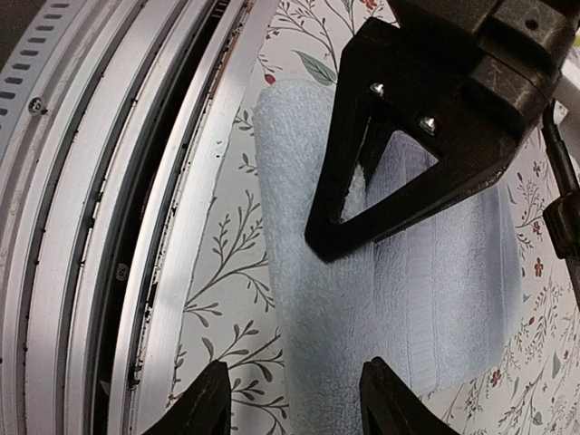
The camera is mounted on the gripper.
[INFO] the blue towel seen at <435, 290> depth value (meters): 0.171
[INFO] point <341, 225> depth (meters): 0.110
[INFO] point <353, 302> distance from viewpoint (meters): 0.117
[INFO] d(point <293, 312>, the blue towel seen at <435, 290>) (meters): 0.102
